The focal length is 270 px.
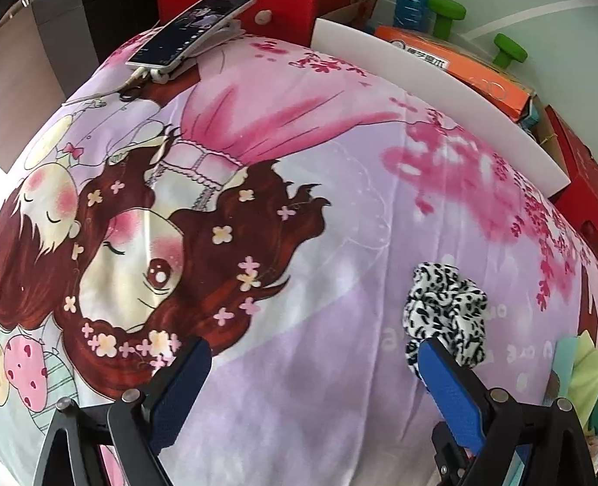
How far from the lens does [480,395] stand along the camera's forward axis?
61 mm

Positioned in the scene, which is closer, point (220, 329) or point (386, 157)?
point (220, 329)

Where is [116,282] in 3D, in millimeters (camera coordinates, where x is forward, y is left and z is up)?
(142, 119, -23)

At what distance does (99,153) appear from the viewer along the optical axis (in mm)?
165

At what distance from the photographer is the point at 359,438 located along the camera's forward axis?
0.125m

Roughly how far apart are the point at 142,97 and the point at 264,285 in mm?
219

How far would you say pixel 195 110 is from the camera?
20.0 cm

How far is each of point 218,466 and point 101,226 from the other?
0.173m

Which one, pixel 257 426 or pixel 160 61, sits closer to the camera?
pixel 257 426

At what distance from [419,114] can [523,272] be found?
0.634ft

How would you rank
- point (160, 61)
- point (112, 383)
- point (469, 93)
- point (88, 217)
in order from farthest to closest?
1. point (469, 93)
2. point (160, 61)
3. point (88, 217)
4. point (112, 383)

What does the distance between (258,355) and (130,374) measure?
8.2 cm

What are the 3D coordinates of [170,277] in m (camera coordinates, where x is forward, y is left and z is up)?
(0.148, 0.079, -0.020)

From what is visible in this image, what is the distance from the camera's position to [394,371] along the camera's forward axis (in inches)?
5.67

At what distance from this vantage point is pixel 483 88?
0.230m

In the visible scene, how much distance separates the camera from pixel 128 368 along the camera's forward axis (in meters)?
0.124

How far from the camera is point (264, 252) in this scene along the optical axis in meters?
0.162

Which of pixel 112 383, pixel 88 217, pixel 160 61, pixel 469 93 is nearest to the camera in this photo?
pixel 112 383

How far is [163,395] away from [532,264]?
0.312 meters

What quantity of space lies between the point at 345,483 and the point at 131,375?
147 mm

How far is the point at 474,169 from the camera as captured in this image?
0.225 m

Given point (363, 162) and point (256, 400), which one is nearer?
point (256, 400)

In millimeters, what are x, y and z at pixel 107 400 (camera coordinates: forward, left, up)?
(113, 123, -94)
